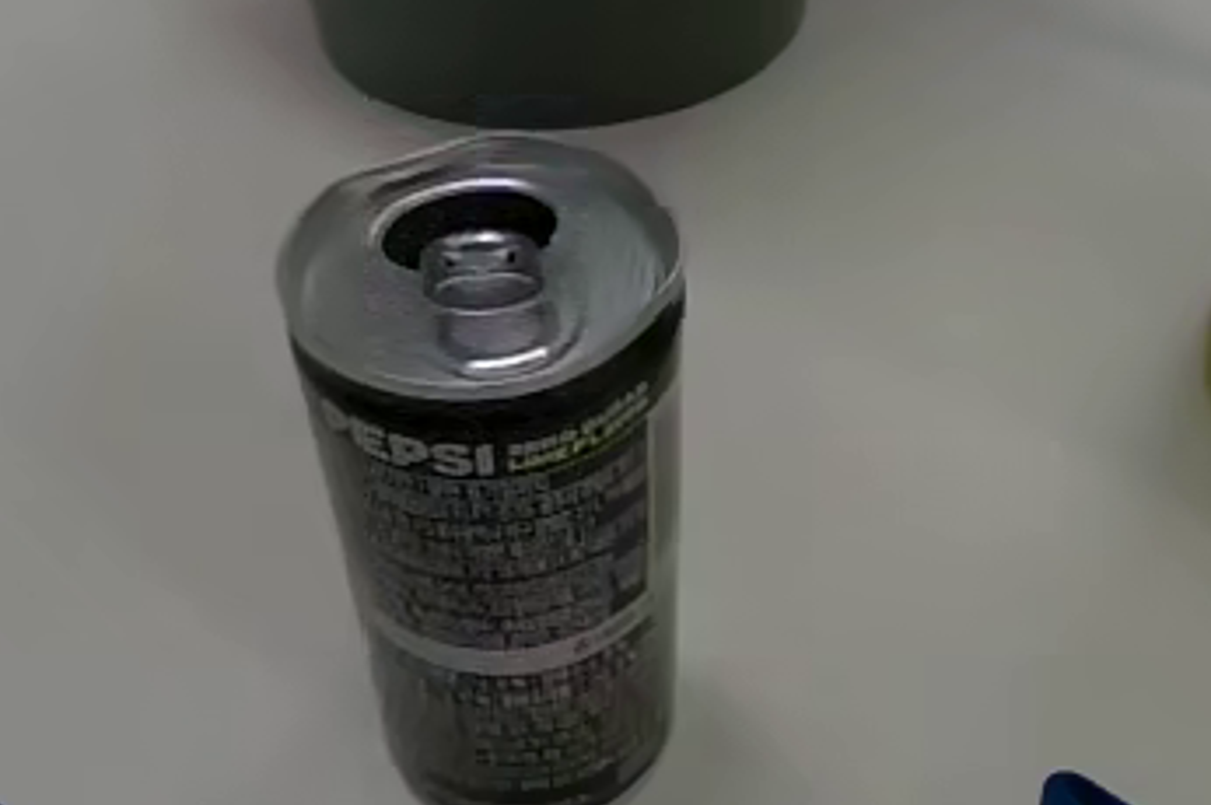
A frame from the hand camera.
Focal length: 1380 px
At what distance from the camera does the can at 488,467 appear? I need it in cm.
It's roughly 16.5 cm from the lens.
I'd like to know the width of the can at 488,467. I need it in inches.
That'd be about 1.9 in.
